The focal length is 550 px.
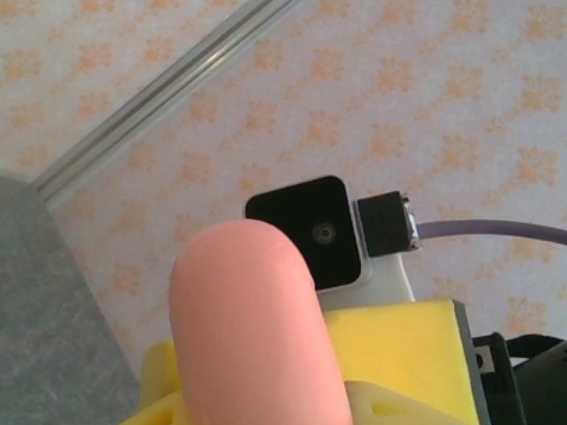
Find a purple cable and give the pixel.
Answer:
[555, 236]

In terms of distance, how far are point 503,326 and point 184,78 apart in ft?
1.834

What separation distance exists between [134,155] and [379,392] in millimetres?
813

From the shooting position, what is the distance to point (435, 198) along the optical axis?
0.721 meters

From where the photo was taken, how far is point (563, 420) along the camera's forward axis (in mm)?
212

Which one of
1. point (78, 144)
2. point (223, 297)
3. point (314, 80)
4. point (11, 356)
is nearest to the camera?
point (223, 297)

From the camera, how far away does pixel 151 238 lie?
822mm

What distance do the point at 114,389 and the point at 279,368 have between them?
68.9 cm

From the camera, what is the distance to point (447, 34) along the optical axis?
746 mm

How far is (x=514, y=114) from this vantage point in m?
0.710

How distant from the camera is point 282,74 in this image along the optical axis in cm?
80.1

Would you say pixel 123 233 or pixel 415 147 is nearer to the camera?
pixel 415 147

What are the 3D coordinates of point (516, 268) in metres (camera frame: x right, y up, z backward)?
(0.292, -0.070, -0.692)

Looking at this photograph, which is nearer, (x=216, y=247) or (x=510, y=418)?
(x=216, y=247)

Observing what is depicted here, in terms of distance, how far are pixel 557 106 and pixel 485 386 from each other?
0.630 m

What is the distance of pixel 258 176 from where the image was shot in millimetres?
790

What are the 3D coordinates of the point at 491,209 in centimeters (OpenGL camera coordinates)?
(26.4, 0.4, -70.2)

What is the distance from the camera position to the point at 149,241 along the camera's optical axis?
822mm
